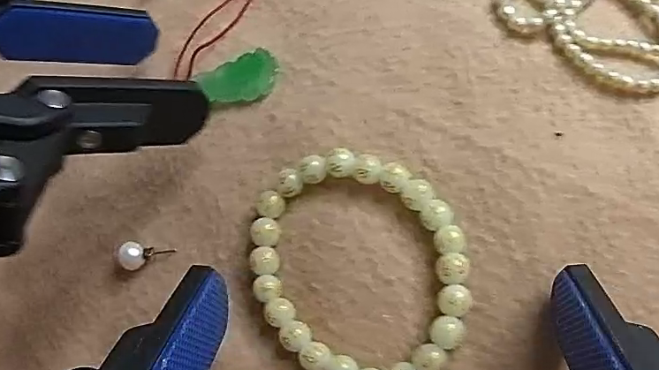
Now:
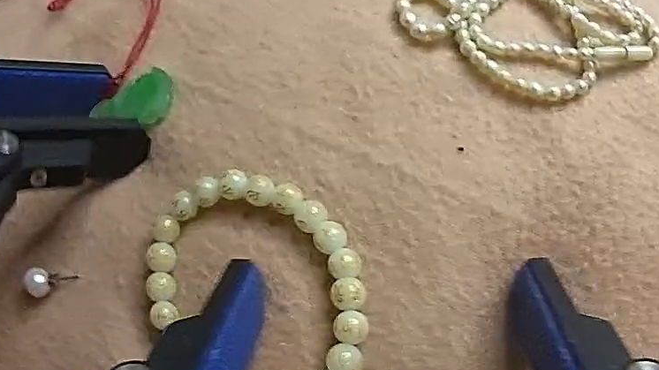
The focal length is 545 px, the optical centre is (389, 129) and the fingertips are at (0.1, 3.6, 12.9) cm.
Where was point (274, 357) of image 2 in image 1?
[375, 328]
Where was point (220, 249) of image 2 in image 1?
[326, 225]
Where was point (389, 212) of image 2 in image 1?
[491, 191]
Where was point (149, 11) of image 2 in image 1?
out of view
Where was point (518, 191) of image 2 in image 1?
[612, 173]
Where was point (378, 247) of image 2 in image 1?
[480, 224]
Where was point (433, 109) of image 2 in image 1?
[532, 96]
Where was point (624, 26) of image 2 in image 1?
out of view
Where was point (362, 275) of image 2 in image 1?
[466, 250]
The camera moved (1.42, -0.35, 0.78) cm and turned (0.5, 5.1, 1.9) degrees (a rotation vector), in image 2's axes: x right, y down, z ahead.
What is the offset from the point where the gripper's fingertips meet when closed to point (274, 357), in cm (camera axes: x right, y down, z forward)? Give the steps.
Match in image 1: (375, 328)
Lens distortion: too large to triangulate
Depth ≈ 11.6 cm
Right of the camera ≈ -2.7 cm
Down from the camera ≈ 5.3 cm
From the fingertips = (right, down, depth) - fingertips = (-2.7, 5.3, 11.6) - (0.1, 3.6, 12.9) = (-2.8, 1.7, -1.3) cm
If I closed now, would that point be between the fingertips? maybe
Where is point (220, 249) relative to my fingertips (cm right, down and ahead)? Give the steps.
Match in image 1: (326, 225)
Lens distortion: too large to triangulate
Depth ≈ 13.0 cm
Right of the camera ≈ -4.3 cm
Down from the camera ≈ 3.0 cm
From the fingertips = (right, down, depth) - fingertips = (-4.3, 3.0, 13.0) - (0.1, 3.6, 12.9) = (-4.4, -0.6, 0.1) cm
If I closed now, would that point be between the fingertips? maybe
